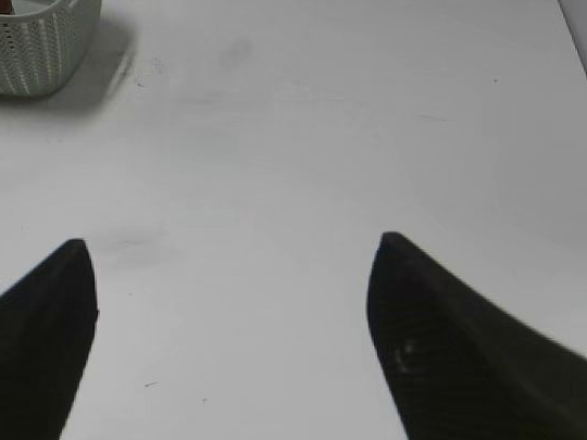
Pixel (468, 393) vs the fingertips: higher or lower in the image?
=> Lower.
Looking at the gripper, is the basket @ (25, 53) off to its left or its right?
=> left
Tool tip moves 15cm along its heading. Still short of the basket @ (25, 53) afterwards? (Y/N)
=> Y.
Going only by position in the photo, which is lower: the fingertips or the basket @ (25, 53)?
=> The fingertips.
